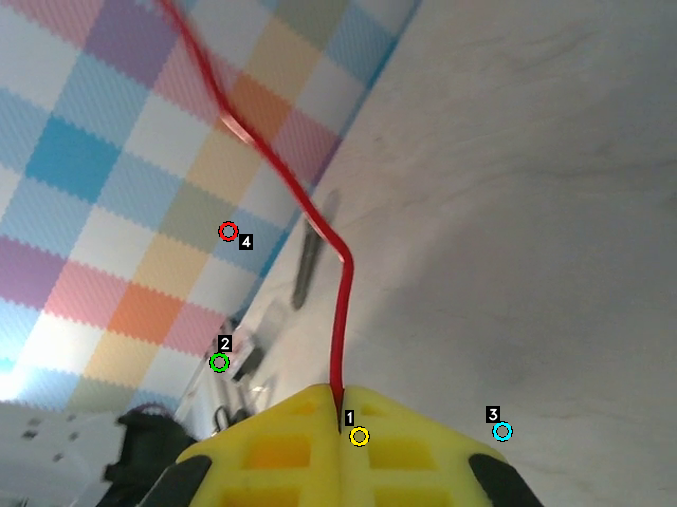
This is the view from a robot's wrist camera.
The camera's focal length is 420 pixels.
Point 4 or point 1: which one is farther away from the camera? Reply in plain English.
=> Of the two, point 4 and point 1, the farther is point 4.
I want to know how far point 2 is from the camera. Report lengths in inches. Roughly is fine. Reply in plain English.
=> From the lens, point 2 is about 25 inches away.
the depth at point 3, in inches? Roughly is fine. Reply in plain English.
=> The estimated depth of point 3 from the camera is 10 inches.
